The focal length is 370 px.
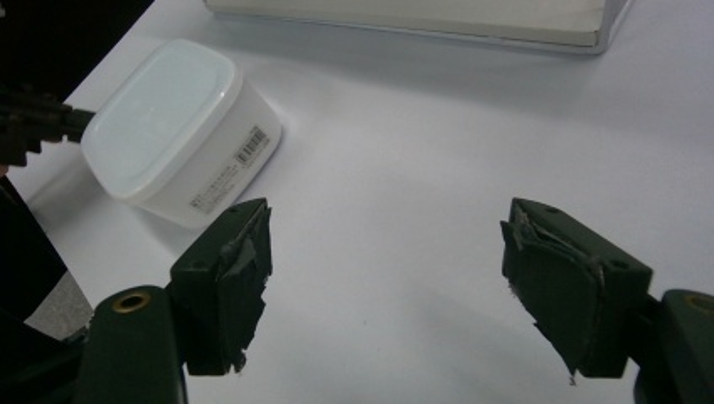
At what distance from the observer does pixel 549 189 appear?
0.178 meters

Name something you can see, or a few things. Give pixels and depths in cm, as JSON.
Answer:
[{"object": "container", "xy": [181, 127], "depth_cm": 22.1}]

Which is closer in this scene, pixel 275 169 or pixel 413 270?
pixel 413 270

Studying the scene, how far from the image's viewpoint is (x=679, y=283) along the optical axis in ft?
0.464

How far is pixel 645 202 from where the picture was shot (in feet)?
0.519

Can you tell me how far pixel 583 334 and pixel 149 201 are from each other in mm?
229

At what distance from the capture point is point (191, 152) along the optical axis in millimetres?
217

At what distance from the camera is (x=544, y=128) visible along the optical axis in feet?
0.632

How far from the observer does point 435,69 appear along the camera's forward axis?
0.242 meters

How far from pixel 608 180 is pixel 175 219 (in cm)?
24.9

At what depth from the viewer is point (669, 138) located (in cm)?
16.5

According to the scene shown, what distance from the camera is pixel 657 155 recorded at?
164mm

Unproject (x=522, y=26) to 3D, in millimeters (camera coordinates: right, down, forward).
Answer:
(96, -101, 209)

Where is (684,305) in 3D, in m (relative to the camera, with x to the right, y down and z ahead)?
(0.056, 0.018, 0.062)

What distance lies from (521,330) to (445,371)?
0.037 m

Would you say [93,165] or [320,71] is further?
[320,71]

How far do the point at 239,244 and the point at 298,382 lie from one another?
135 millimetres

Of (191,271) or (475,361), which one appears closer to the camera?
(191,271)
